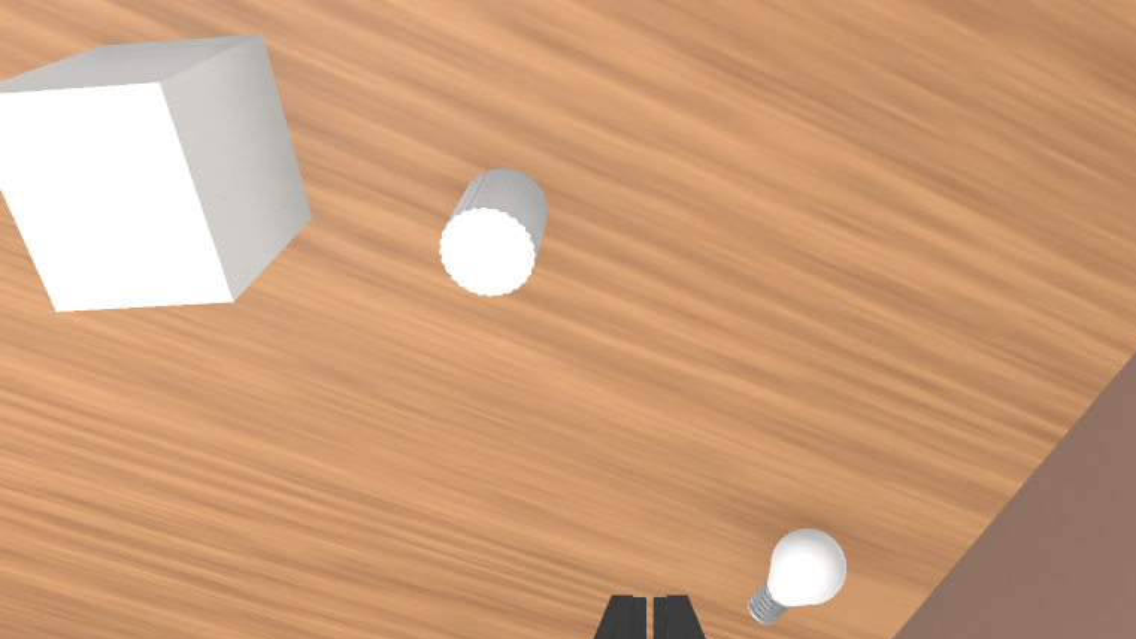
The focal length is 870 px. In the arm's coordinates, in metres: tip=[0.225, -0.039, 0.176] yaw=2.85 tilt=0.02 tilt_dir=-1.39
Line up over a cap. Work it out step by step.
Cap: pixel (494, 232)
Where the gripper would land: (653, 262)
Error right in the picture ≈ -0.040 m
Error up in the picture ≈ 0.022 m
Picture right, in the arm's axes = (cos(yaw), sin(yaw)) = (cos(2.85), sin(2.85)) = (-0.958, 0.287)
Picture up, in the arm's axes = (-sin(yaw), cos(yaw)) = (-0.287, -0.958)
Move = error right × picture right + error up × picture up = -0.040 × (-0.958, 0.287) + 0.022 × (-0.287, -0.958) = (0.032, -0.033) m
Goal = tip + move = (0.225, -0.039) + (0.032, -0.033) = (0.257, -0.072) m
Distance to move = √(0.032² + (-0.033)²) = 0.046 m
Already lined up (within 0.02 m)? 0.046 ≥ 0.02, so no
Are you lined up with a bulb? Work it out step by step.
Bulb: pixel (799, 574)
Where the gripper would land: (653, 262)
Error right in the picture ≈ 0.049 m
Error up in the picture ≈ -0.103 m
Picture right, in the arm's axes = (cos(yaw), sin(yaw)) = (cos(2.85), sin(2.85)) = (-0.958, 0.287)
Picture up, in the arm's axes = (-sin(yaw), cos(yaw)) = (-0.287, -0.958)
Move = error right × picture right + error up × picture up = 0.049 × (-0.958, 0.287) + (-0.103) × (-0.287, -0.958) = (-0.017, 0.113) m
Goal = tip + move = (0.225, -0.039) + (-0.017, 0.113) = (0.208, 0.074) m
Distance to move = √((-0.017)² + 0.113²) = 0.114 m
Lined up (within 0.02 m)? 0.114 ≥ 0.02, so no
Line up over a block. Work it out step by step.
Block: pixel (151, 172)
Where the gripper would land: (653, 262)
Error right in the picture ≈ -0.110 m
Error up in the picture ≈ 0.046 m
Picture right, in the arm's axes = (cos(yaw), sin(yaw)) = (cos(2.85), sin(2.85)) = (-0.958, 0.287)
Picture up, in the arm's axes = (-sin(yaw), cos(yaw)) = (-0.287, -0.958)
Move = error right × picture right + error up × picture up = -0.110 × (-0.958, 0.287) + 0.046 × (-0.287, -0.958) = (0.092, -0.076) m
Goal = tip + move = (0.225, -0.039) + (0.092, -0.076) = (0.317, -0.115) m
Distance to move = √(0.092² + (-0.076)²) = 0.119 m
Already lined up (within 0.02 m)? 0.119 ≥ 0.02, so no
